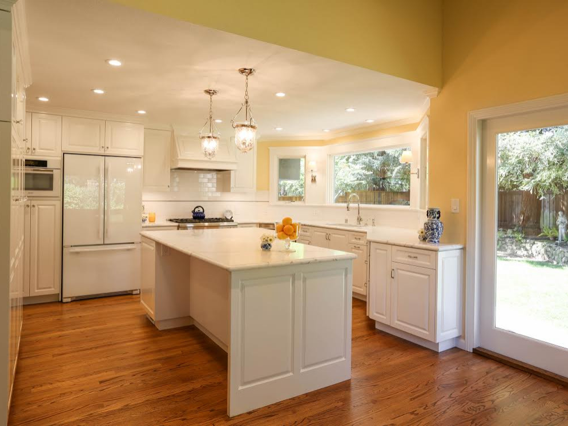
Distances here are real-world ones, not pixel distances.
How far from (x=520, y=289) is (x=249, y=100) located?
312 centimetres

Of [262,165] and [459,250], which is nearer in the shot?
[459,250]

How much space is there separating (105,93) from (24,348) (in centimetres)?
252

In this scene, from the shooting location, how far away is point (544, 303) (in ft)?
10.2

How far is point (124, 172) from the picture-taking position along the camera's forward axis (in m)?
5.22

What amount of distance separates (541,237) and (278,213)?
4275mm

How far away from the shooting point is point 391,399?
267cm

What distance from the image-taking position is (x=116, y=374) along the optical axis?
3.00 m

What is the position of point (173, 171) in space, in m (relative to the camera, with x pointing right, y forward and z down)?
(-1.69, 6.24, -0.64)

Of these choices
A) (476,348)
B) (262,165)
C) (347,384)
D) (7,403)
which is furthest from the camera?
(262,165)

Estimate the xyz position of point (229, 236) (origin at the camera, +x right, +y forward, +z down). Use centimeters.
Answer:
(-54, 400, 23)

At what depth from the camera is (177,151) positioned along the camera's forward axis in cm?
578

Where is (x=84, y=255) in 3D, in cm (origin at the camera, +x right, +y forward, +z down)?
(-244, 498, 52)

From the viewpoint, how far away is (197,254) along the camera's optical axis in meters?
2.86

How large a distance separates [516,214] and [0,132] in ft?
11.8

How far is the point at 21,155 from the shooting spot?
10.8 feet

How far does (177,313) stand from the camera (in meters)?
4.01

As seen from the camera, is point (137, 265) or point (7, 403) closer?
point (7, 403)

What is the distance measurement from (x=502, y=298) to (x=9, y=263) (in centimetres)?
354

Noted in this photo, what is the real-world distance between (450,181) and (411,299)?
1132 millimetres

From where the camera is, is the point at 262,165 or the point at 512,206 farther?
the point at 262,165

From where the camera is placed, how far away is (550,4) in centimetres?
299

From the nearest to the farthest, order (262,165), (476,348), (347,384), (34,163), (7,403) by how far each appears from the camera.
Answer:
1. (7,403)
2. (347,384)
3. (476,348)
4. (34,163)
5. (262,165)
